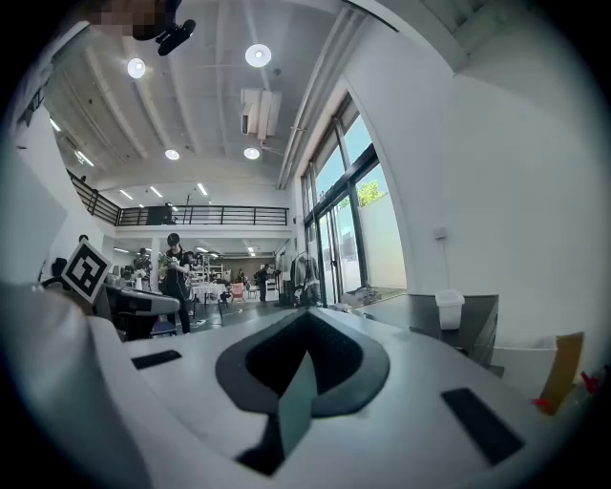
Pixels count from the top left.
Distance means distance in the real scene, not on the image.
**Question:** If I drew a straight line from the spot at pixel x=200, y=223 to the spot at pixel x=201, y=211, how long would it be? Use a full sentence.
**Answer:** Taking depth into account, the spot at pixel x=200, y=223 and the spot at pixel x=201, y=211 are 465 millimeters apart.

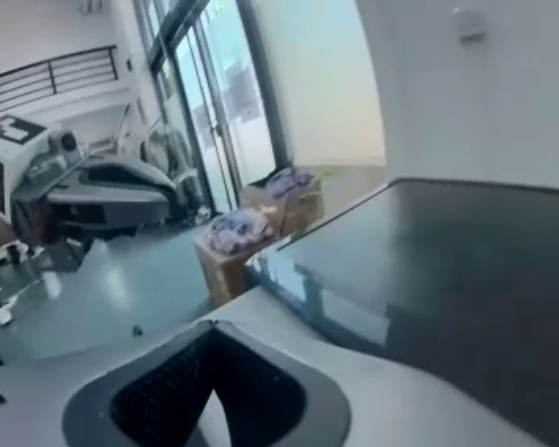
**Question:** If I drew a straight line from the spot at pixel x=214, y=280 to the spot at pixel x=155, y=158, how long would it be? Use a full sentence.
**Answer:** Taking depth into account, the spot at pixel x=214, y=280 and the spot at pixel x=155, y=158 are 2089 millimeters apart.

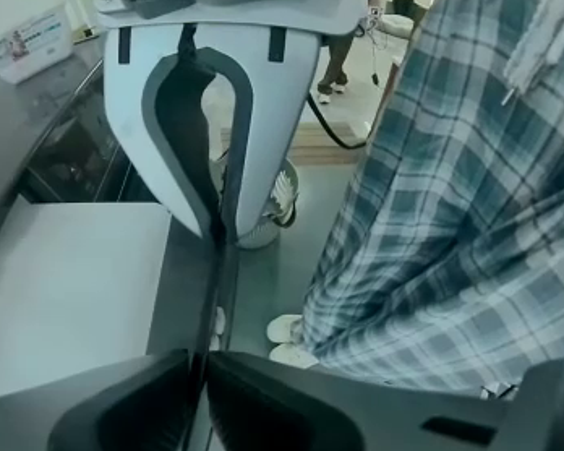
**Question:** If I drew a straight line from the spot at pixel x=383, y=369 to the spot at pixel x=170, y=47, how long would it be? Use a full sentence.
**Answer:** Taking depth into account, the spot at pixel x=383, y=369 and the spot at pixel x=170, y=47 are 508 millimeters apart.

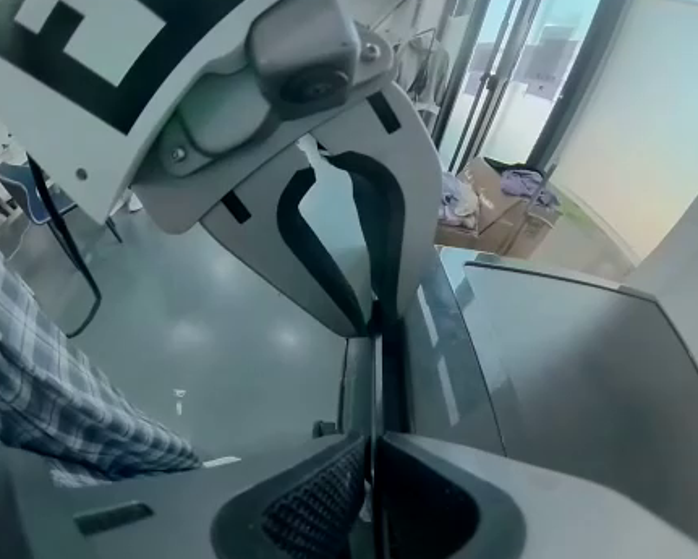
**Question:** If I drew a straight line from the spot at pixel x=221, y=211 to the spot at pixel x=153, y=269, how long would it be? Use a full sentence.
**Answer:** Taking depth into account, the spot at pixel x=221, y=211 and the spot at pixel x=153, y=269 are 1630 millimeters apart.

